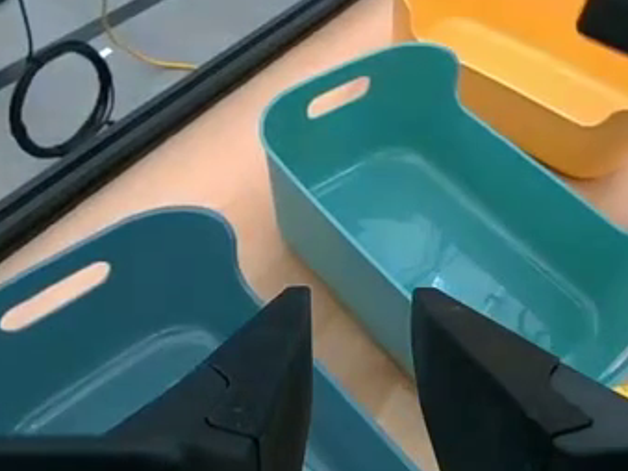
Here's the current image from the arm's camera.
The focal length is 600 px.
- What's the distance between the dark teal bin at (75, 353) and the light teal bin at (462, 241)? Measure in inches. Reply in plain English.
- The Euclidean distance from the dark teal bin at (75, 353) to the light teal bin at (462, 241) measures 8.7 in.
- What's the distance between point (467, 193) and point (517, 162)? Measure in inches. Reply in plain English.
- The Euclidean distance from point (467, 193) to point (517, 162) measures 1.5 in.
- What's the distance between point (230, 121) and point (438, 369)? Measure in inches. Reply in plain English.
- The Euclidean distance from point (230, 121) to point (438, 369) measures 13.5 in.
